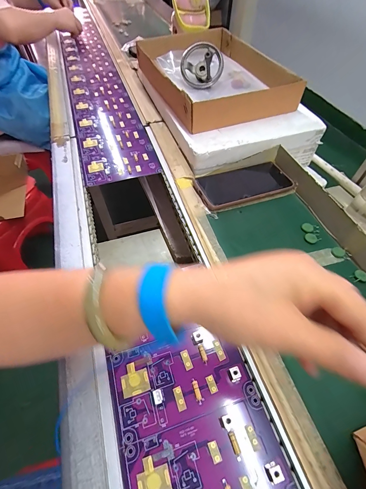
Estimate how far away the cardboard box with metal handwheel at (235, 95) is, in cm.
55.6
